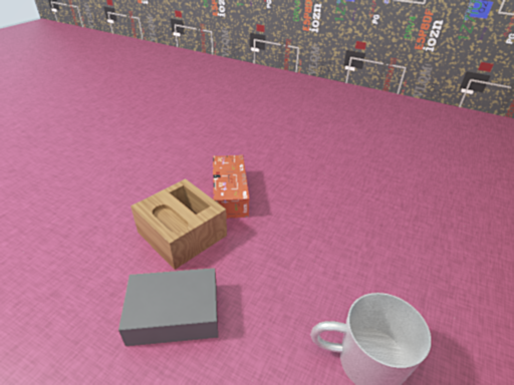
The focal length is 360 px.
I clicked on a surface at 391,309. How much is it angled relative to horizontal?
87°.

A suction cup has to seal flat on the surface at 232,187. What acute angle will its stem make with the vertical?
0°.

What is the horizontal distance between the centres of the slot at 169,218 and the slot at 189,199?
49 mm.

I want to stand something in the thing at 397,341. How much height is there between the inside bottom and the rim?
68 mm.

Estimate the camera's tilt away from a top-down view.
51°.

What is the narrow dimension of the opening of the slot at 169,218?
29 mm.

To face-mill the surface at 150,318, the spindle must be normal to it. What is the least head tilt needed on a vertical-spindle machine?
0°.

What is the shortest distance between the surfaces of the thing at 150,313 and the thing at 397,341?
111 mm.

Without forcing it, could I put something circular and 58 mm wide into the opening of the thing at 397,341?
Yes.

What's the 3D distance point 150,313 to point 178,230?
131 mm.

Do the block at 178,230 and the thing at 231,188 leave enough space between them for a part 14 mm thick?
No.

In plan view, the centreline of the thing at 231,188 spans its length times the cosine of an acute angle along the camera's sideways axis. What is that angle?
84°.

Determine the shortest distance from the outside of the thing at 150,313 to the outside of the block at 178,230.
33 mm.

